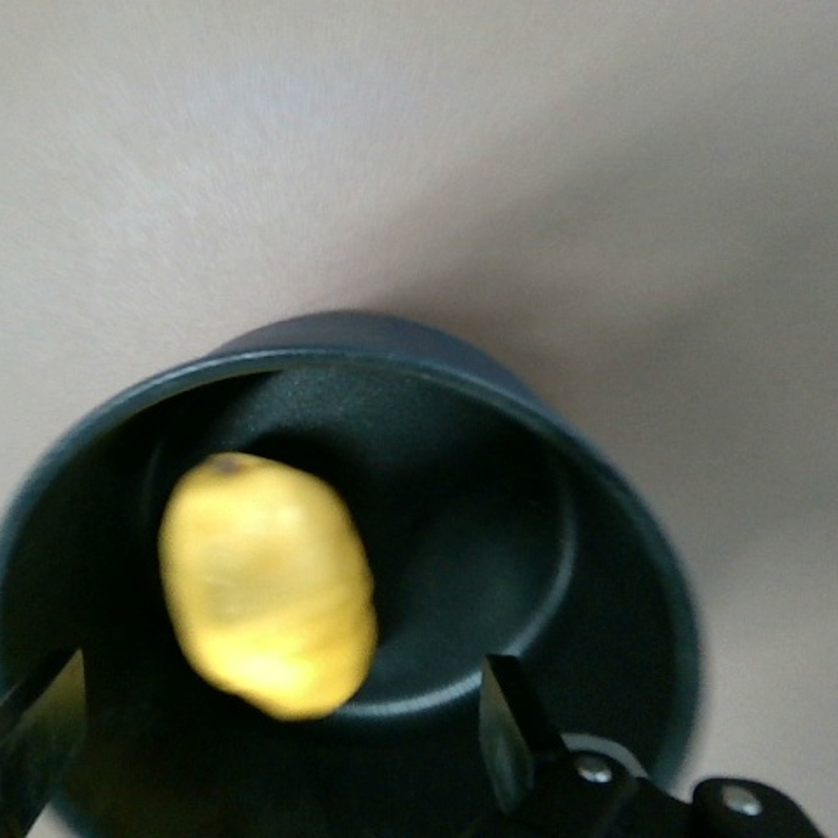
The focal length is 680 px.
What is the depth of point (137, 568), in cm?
22.9
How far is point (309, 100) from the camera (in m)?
0.20
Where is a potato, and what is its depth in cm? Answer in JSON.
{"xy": [267, 585], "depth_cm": 18.5}
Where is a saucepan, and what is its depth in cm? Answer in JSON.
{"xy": [468, 559], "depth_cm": 23.0}
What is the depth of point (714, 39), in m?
0.18
